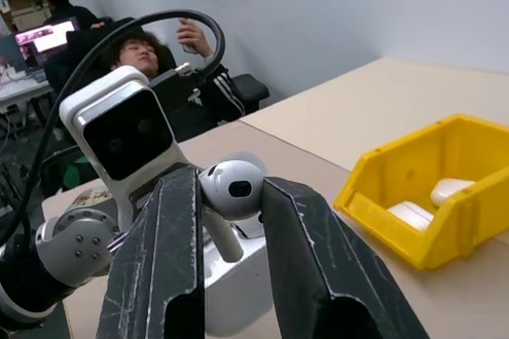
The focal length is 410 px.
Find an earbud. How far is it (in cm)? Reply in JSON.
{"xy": [230, 183], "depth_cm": 9.9}
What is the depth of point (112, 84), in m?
0.20
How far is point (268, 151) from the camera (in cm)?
66.7
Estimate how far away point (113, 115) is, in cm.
19.2
